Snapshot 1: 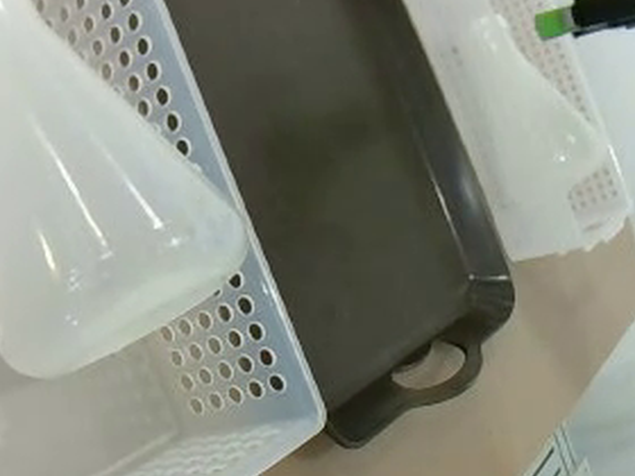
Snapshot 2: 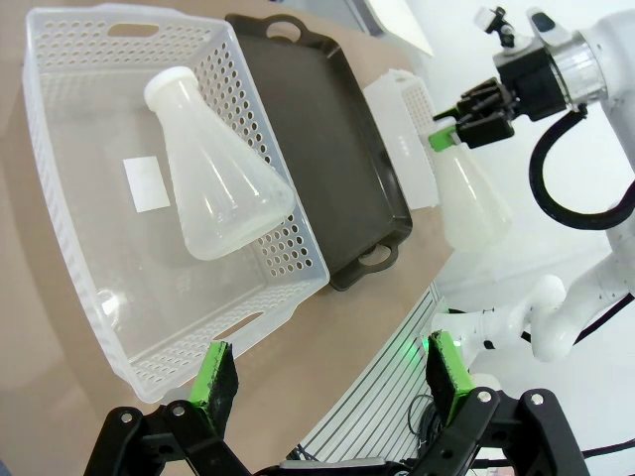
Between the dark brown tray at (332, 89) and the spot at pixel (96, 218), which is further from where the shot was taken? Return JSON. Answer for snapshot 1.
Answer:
{"result": "dark brown tray at (332, 89)"}
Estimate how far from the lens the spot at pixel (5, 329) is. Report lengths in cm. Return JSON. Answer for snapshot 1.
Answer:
{"result_cm": 26.9}
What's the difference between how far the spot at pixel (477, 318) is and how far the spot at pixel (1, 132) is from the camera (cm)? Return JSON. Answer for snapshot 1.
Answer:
{"result_cm": 33.0}
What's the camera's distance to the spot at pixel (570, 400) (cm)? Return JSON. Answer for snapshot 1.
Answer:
{"result_cm": 75.0}
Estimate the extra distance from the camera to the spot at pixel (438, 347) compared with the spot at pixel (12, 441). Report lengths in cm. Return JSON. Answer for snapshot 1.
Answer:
{"result_cm": 27.1}
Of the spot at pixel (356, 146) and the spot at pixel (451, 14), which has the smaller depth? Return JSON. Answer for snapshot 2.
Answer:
{"result": "spot at pixel (356, 146)"}
